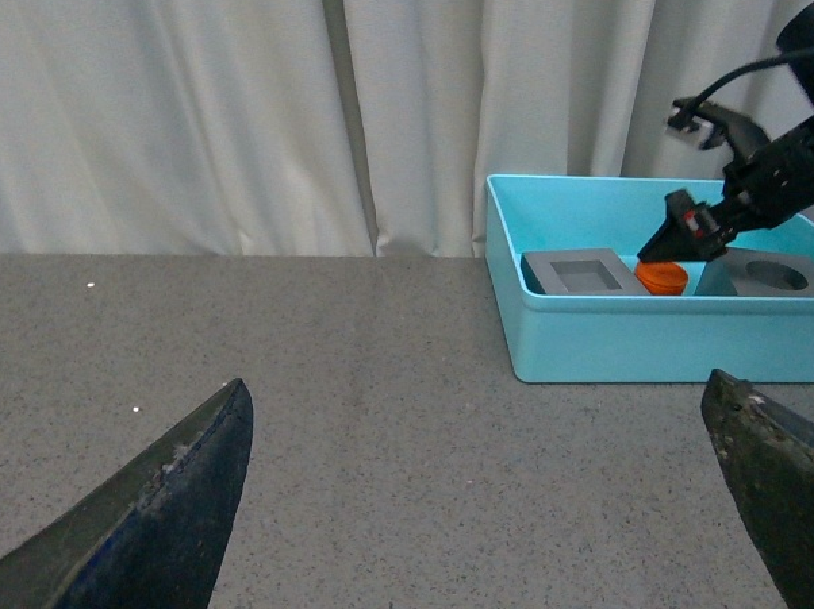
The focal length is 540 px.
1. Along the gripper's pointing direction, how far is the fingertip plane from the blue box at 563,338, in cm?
28.7
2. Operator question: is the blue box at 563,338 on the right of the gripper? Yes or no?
yes
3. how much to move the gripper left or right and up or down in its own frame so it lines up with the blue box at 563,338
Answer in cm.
right: 10.8 / down: 18.7
